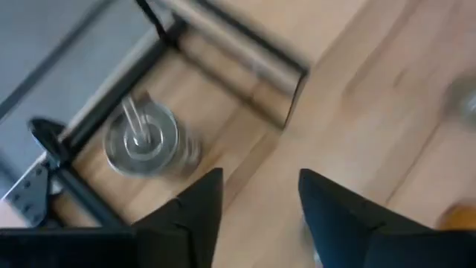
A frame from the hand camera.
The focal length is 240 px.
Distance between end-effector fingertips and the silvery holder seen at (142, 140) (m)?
It measures 0.162m.
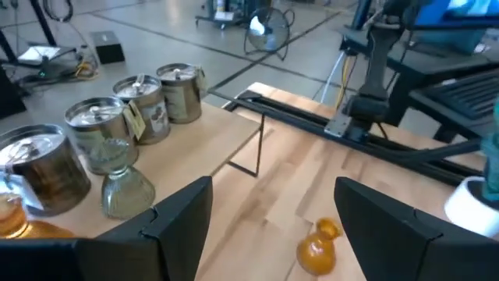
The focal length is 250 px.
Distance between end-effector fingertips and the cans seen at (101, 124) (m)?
It measures 0.300m.
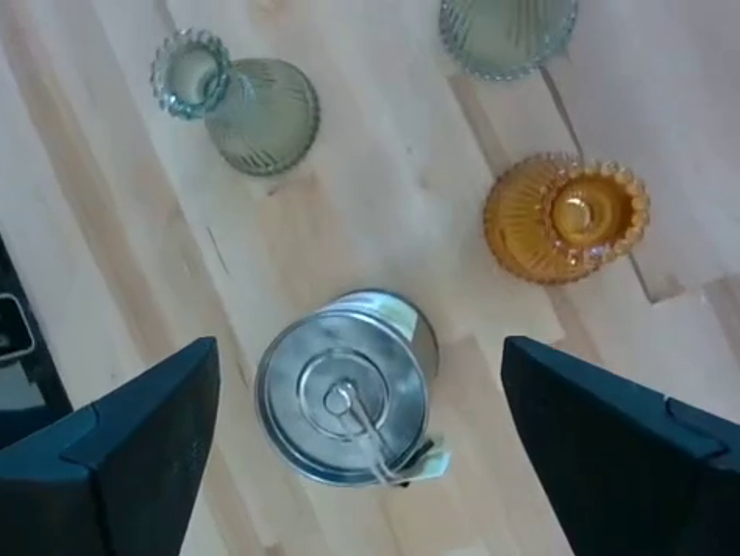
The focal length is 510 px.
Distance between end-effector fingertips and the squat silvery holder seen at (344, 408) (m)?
It measures 0.103m.
